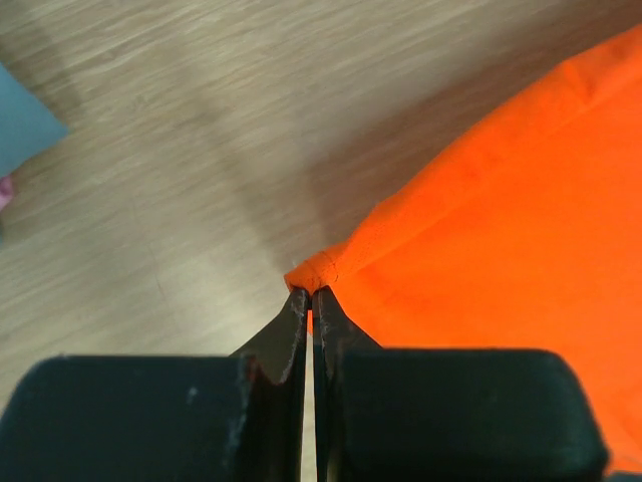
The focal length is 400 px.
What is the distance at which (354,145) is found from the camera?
0.300 metres

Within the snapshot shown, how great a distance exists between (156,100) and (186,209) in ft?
0.257

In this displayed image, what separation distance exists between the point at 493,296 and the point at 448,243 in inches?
2.26

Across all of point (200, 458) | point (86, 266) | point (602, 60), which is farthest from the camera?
point (86, 266)

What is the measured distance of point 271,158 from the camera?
29.4cm

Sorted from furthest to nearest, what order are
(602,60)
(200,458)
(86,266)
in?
(86,266) → (602,60) → (200,458)

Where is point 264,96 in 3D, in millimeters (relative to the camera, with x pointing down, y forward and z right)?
(-106, 284, -42)

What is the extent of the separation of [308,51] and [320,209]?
0.375ft

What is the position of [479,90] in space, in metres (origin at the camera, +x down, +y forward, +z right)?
(-0.118, 0.303, 0.123)

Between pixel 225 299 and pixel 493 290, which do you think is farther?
pixel 225 299

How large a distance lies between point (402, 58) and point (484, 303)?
191 millimetres

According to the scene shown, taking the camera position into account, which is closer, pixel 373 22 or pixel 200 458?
pixel 200 458

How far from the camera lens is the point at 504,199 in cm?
27.7

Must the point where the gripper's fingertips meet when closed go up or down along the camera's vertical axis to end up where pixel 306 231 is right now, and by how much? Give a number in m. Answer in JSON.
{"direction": "up", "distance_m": 0.027}

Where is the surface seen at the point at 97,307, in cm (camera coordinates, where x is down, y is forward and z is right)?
(5.0, 30.1, -17.2)

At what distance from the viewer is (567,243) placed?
0.966ft

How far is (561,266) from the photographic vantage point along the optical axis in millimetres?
297

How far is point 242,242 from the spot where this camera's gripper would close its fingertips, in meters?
0.167

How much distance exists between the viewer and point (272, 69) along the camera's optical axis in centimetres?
28.0

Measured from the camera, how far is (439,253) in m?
0.276

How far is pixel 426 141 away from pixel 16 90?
26.9 cm

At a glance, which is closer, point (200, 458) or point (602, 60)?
point (200, 458)

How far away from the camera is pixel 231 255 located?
30.6 centimetres

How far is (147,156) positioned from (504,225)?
0.855 feet

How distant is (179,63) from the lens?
271 millimetres

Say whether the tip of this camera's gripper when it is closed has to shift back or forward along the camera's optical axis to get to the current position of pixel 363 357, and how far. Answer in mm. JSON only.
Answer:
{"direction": "back", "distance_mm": 112}

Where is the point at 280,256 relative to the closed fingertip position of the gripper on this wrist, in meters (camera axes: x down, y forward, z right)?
(-0.008, 0.162, -0.029)
